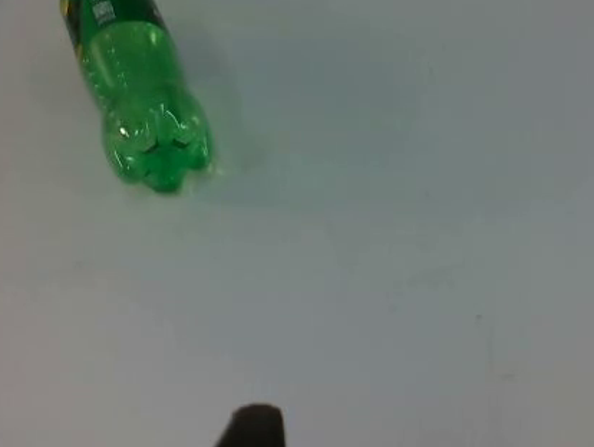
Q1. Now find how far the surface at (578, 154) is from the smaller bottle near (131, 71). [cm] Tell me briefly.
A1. Between the smaller bottle near (131, 71) and the surface at (578, 154), the distance is 27.6cm.

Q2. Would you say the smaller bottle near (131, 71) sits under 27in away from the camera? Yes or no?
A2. yes

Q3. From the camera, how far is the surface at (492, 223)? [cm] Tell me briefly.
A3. The surface at (492, 223) lies at roughly 50.3cm from the camera.

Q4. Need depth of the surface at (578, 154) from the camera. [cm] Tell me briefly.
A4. The surface at (578, 154) is at a depth of 53.4cm.

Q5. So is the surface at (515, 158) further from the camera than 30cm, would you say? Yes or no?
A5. yes

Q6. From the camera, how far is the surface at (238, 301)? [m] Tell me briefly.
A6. The surface at (238, 301) sits 0.479m from the camera.

